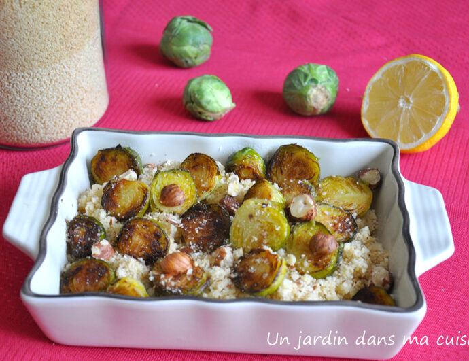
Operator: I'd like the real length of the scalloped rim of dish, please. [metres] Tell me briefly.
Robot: About 0.180 m, I think.
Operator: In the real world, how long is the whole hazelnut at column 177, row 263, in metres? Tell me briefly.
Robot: Probably 0.016 m.
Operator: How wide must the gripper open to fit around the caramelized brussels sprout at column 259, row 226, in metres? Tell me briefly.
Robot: Roughly 0.030 m.
